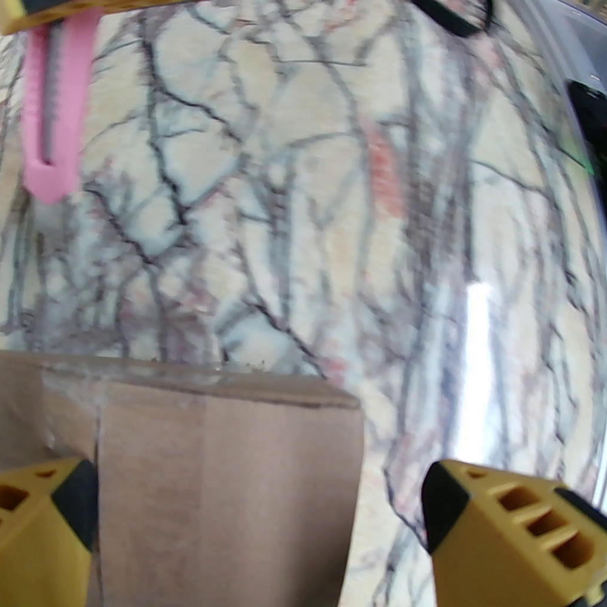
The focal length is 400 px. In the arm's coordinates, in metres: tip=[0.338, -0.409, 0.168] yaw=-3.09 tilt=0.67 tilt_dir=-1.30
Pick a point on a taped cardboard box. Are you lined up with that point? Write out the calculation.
Taped cardboard box: at (229, 477)
Spot straight below the gripper: (241, 474)
Offset right in the image: about -0.002 m
Offset up in the image: about 0.000 m
Image right, in the arm's axes = (cos(yaw), sin(yaw)) = (cos(-3.09), sin(-3.09)) = (-0.999, -0.052)
Image up, in the arm's axes = (-sin(yaw), cos(yaw)) = (0.052, -0.999)
Move = offset right * image right + offset up * image up = -0.002 * (-0.999, -0.052) + 0.000 * (0.052, -0.999) = (0.002, 0.000) m
Goal = tip + move = (0.338, -0.409) + (0.002, 0.000) = (0.340, -0.409) m
Length of the move = sqrt(0.002^2 + 0.000^2) = 0.002 m
Lined up (within 0.02 m)? 0.002 < 0.02, so yes
